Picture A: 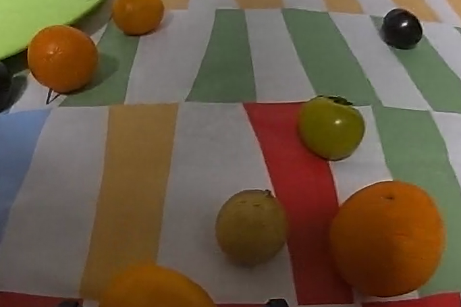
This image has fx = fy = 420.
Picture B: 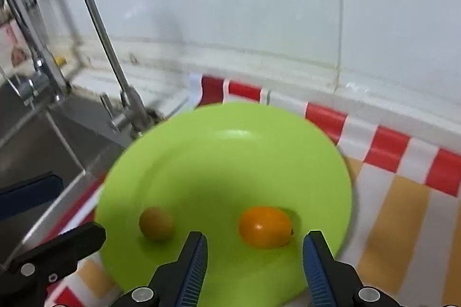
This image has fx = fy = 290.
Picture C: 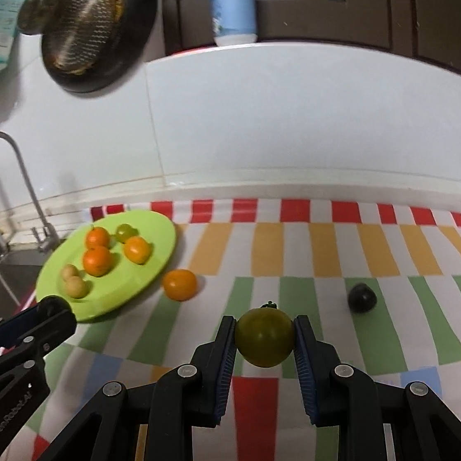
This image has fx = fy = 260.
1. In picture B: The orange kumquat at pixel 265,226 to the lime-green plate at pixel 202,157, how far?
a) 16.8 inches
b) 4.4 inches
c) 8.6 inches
b) 4.4 inches
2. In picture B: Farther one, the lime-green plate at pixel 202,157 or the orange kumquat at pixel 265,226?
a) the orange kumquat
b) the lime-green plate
b) the lime-green plate
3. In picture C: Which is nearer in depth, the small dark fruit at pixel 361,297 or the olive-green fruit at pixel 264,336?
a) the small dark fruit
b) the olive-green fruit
b) the olive-green fruit
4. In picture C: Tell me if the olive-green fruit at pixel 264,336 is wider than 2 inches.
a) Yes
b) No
b) No
